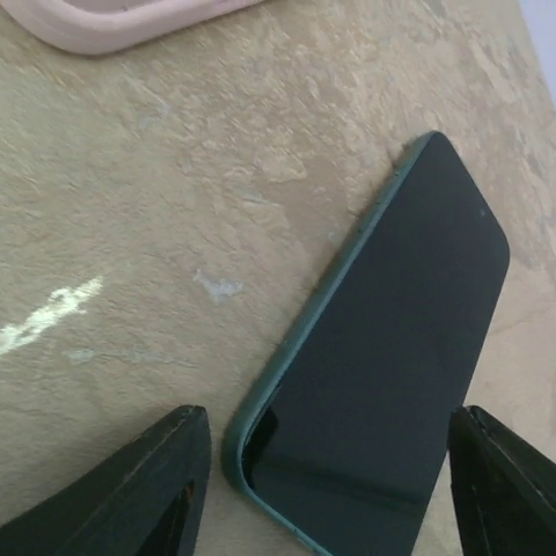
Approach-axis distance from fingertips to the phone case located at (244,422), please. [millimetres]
6 millimetres
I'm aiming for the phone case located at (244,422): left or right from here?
left
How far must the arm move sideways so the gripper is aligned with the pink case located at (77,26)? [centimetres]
left by 5.3 centimetres
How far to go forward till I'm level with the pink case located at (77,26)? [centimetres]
3.5 centimetres
